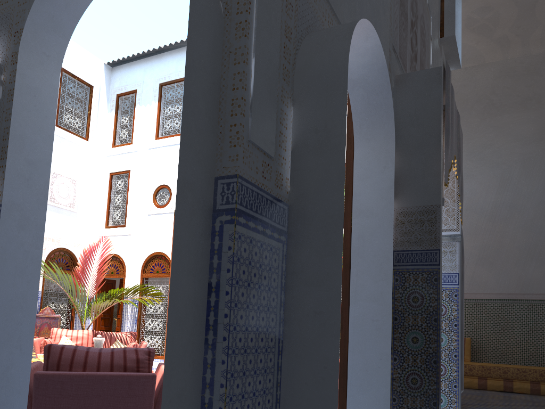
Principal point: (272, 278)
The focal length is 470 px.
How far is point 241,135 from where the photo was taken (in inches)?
47.3

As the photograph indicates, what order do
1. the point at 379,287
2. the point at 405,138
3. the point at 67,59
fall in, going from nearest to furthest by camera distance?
the point at 379,287 → the point at 405,138 → the point at 67,59

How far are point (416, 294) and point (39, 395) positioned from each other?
206 centimetres

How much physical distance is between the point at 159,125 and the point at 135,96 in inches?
31.3

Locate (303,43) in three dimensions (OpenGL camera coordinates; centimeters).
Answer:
(10, 78, -155)

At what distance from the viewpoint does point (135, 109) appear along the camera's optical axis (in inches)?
310

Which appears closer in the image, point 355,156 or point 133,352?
point 355,156

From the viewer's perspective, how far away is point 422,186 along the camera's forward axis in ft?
8.95

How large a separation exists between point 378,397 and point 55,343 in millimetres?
5094

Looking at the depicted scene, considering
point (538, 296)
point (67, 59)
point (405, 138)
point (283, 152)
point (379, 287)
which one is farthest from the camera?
point (67, 59)

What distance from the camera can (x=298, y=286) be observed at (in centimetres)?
141

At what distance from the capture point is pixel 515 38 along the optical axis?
22.8 ft

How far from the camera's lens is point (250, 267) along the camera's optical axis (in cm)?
124

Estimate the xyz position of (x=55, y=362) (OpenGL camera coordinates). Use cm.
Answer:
(-110, -43, -236)

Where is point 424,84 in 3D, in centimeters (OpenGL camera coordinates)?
(91, 116, -279)

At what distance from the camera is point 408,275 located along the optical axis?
107 inches

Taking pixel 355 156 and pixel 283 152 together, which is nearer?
pixel 283 152

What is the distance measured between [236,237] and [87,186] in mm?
7392

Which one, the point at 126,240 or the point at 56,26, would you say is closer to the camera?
the point at 56,26

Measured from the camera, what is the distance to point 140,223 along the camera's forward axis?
755 cm

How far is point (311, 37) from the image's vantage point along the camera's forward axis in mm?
1565

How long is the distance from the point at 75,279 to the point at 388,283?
5469 millimetres

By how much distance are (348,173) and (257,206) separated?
1.19m
